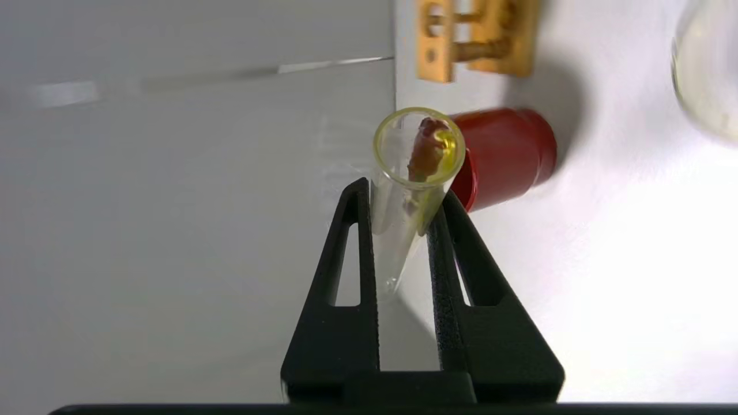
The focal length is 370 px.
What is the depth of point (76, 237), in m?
0.398
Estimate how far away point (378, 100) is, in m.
0.489
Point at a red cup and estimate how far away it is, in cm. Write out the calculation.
Pixel: (508, 134)
Edge pixels: (496, 109), (508, 199)
Size in pixels = sqrt((508 - 496)^2 + (199 - 109)^2) = 91 px
Actual size: about 7.0 cm
Distance = focal length * actual size / size in pixels = 370 * 7.0 / 91 = 28.5 cm
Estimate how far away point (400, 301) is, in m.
0.665
